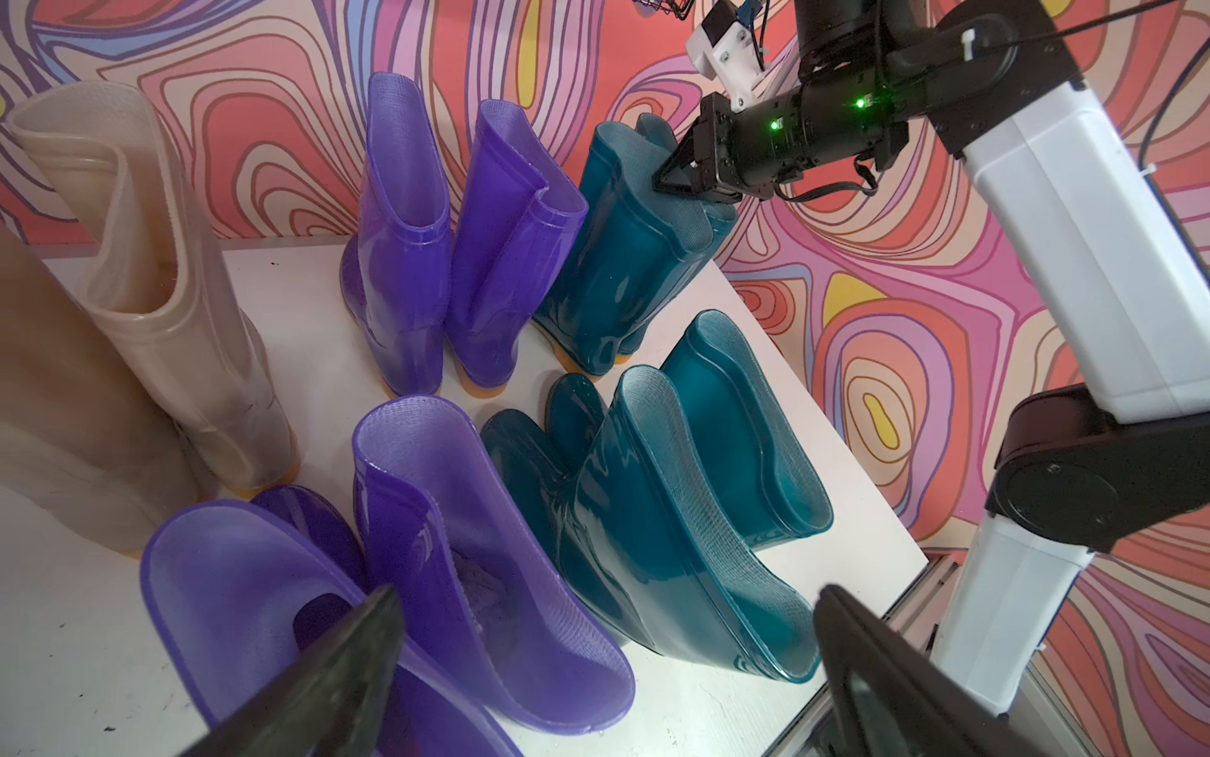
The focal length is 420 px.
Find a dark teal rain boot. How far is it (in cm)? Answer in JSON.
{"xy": [762, 477], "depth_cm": 29.6}
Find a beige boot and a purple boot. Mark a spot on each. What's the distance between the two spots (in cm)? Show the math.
Beige boot: pixel (170, 248), depth ≈ 21.1 cm
Purple boot: pixel (397, 253), depth ≈ 28.7 cm
Gap across the image ≈ 7.8 cm
Depth gap = 28.7 - 21.1 = 7.6 cm
Distance = √(gap across the image² + depth gap²) = √(7.8² + 7.6²) = 10.9 cm
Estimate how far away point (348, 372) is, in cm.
47.5
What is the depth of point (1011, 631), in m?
0.33
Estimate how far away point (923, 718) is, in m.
0.07
